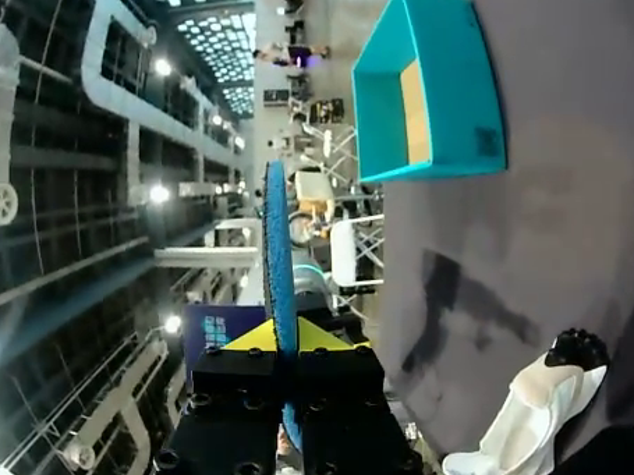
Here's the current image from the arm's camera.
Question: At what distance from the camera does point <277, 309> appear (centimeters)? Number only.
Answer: 9

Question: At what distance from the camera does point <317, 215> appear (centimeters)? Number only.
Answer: 318

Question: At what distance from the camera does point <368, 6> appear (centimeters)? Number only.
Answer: 260

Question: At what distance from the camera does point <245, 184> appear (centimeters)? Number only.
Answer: 702

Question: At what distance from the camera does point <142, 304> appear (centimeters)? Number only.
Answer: 588

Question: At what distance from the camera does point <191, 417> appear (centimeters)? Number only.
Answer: 7

